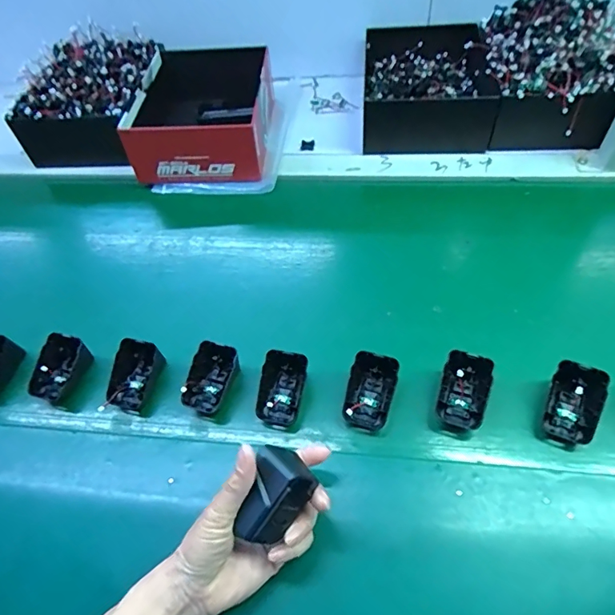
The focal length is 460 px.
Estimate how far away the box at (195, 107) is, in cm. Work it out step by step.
Opposite edges: (120, 121), (271, 120)
Actual size ≈ 23.4 cm
Size in pixels = sqrt((271 - 120)^2 + (121 - 120)^2) = 151 px
Depth = focal length * actual size / size in pixels = 460 * 23.4 / 151 = 71.3 cm
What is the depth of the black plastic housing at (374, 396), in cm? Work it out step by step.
Opposite edges: (379, 355), (360, 429)
Actual size ≈ 7.4 cm
Size in pixels = sqrt((379 - 360)^2 + (429 - 355)^2) = 76 px
Depth = focal length * actual size / size in pixels = 460 * 7.4 / 76 = 44.8 cm
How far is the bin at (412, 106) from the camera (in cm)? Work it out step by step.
Opposite edges: (364, 90), (498, 90)
Actual size ≈ 20.9 cm
Size in pixels = 498 - 364 = 134 px
Depth = focal length * actual size / size in pixels = 460 * 20.9 / 134 = 71.7 cm
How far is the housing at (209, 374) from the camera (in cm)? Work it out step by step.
Opposite edges: (227, 346), (198, 415)
Actual size ≈ 7.7 cm
Size in pixels = sqrt((227 - 198)^2 + (415 - 346)^2) = 75 px
Depth = focal length * actual size / size in pixels = 460 * 7.7 / 75 = 47.2 cm
